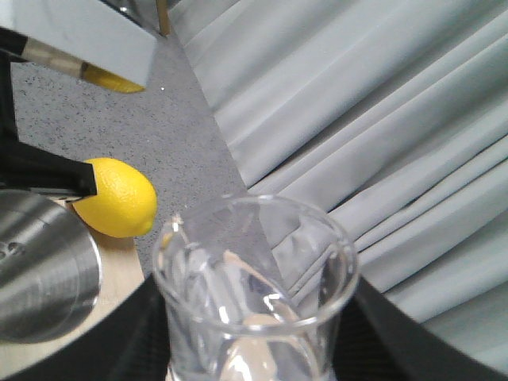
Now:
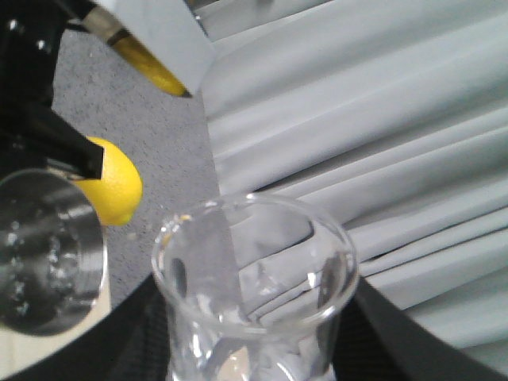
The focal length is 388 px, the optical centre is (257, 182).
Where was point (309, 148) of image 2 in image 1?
[318, 111]
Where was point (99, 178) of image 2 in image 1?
[95, 193]
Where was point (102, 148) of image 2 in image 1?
[91, 165]
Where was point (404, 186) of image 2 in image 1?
[423, 122]
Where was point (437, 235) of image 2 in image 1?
[469, 162]
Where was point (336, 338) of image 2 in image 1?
on the gripper
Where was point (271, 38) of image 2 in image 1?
[252, 12]
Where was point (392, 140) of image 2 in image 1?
[399, 78]
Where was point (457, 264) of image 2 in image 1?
[497, 186]
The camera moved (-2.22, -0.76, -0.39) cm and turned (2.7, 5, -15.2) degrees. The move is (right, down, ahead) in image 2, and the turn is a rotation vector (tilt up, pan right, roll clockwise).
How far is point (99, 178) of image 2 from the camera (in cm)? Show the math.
Same point in image 1: (95, 193)
Lens distortion: small
With the camera's turn undone = (95, 193) rotated by (-2.7, -5, 15.2) degrees = (55, 163)
Parallax in x = 55 - 99 = -44 px
Pixels from centre = 55 - 257 = -202 px
Depth = (focal length * move right - pixels from centre * move ahead) / parallax = (388 * (-2.22) - (-202) * (-0.39)) / (-44) = (-861.36 - 78.78) / (-44) = -940.14 / (-44) = 21.4 cm
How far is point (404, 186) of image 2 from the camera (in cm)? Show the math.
Same point in image 1: (423, 122)
Lens distortion: small
With the camera's turn undone = (423, 122) rotated by (-2.7, -5, 15.2) degrees = (391, 182)
Parallax in x = 391 - 404 = -13 px
Pixels from centre = 391 - 257 = 134 px
Depth = (focal length * move right - pixels from centre * move ahead) / parallax = (388 * (-2.22) - 134 * (-0.39)) / (-13) = (-861.36 - (-52.26)) / (-13) = -809.1 / (-13) = 62.2 cm
